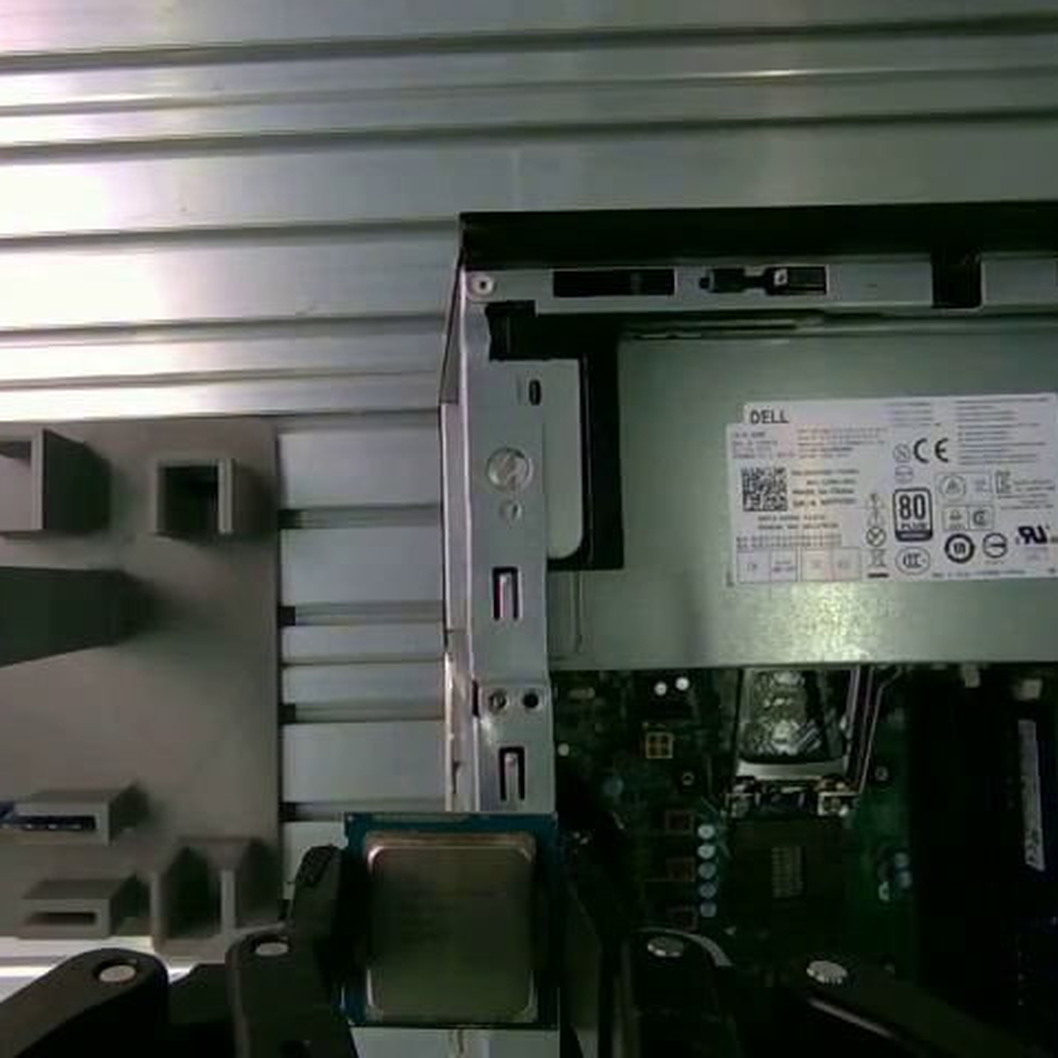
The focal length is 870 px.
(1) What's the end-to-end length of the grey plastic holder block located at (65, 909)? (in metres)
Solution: 0.040 m
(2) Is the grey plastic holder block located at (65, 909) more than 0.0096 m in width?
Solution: yep
